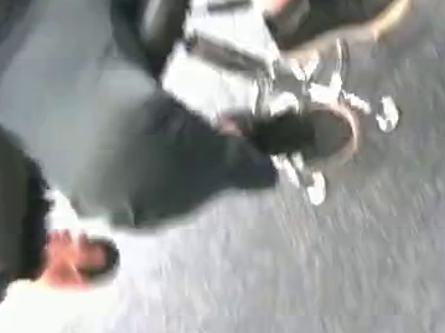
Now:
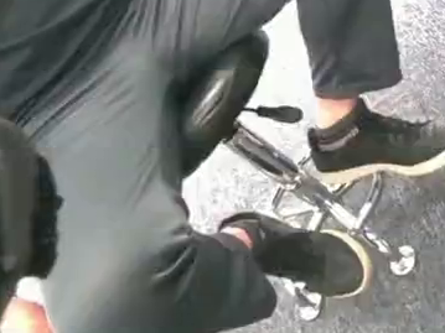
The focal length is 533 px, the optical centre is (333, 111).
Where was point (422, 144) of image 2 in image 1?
[373, 0]
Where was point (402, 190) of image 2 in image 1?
[369, 57]
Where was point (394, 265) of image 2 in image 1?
[381, 120]
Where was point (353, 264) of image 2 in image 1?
[342, 124]
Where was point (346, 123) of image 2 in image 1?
out of view
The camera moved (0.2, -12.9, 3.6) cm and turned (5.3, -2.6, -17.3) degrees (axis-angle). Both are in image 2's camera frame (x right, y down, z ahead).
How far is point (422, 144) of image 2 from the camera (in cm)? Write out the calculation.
Same point in image 1: (373, 0)
Lens distortion: small
Without the rotation = (373, 0) rotated by (-5.3, 2.6, 17.3) degrees = (420, 70)
Shift in y = 70 - 144 = -74 px
Pixels from centre = 70 - 111 = -41 px
Depth = (focal length * move down - pixels from centre * move ahead) / shift = (533 * (-12.9) - (-41) * 3.6) / (-74) = (-6875.7 - (-147.6)) / (-74) = -6728.1 / (-74) = 90.9 cm
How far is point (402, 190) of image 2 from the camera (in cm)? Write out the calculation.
Same point in image 1: (369, 57)
Lens distortion: small
Without the rotation = (369, 57) rotated by (-5.3, 2.6, 17.3) degrees = (400, 122)
Shift in y = 122 - 190 = -68 px
Pixels from centre = 122 - 111 = 11 px
Depth = (focal length * move down - pixels from centre * move ahead) / shift = (533 * (-12.9) - 11 * 3.6) / (-68) = (-6875.7 - 39.6) / (-68) = -6915.3 / (-68) = 101.7 cm
